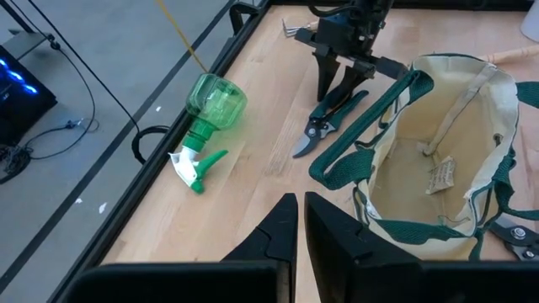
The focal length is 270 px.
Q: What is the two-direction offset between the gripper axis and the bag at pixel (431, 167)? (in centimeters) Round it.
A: 20 to the right, 8 down
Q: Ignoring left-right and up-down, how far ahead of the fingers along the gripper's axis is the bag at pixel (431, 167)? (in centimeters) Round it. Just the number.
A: 24
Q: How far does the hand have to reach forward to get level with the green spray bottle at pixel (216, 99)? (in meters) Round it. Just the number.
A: 0.32
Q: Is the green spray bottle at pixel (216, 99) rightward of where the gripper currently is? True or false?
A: false
